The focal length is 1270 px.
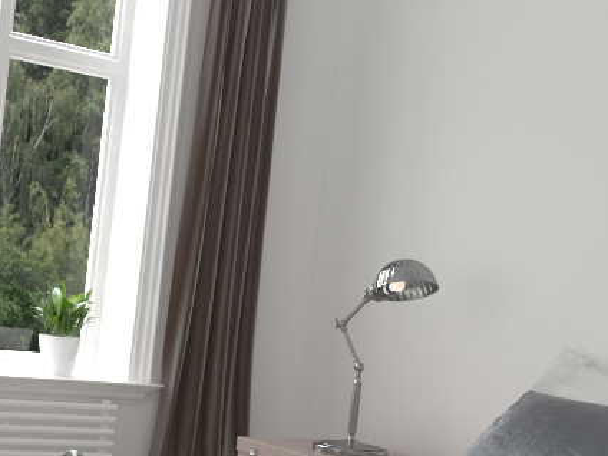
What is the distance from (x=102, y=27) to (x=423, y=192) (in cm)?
151

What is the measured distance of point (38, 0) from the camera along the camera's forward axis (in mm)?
5201

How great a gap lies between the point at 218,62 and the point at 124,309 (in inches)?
42.0

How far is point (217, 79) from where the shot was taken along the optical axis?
17.0 feet

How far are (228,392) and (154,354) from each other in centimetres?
34

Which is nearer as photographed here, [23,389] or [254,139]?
[23,389]

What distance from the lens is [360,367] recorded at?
4.47 m

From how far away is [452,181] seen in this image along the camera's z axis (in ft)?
16.2

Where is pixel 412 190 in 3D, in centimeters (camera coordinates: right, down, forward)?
(43, -15, 511)

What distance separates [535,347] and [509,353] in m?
0.12

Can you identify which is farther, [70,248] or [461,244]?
[70,248]

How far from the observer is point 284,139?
216 inches

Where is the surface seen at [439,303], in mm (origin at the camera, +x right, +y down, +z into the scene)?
(522, 291, 4898)

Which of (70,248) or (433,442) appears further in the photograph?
(70,248)

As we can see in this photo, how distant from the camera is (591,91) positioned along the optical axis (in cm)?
443

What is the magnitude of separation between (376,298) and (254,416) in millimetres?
1231

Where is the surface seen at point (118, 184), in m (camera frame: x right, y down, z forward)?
(-0.78, -0.18, 5.35)

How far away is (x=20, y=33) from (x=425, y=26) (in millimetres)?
1613

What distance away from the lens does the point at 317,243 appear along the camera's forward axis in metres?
5.57

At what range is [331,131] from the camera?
5592 mm

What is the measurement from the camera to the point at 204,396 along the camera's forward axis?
5172 mm
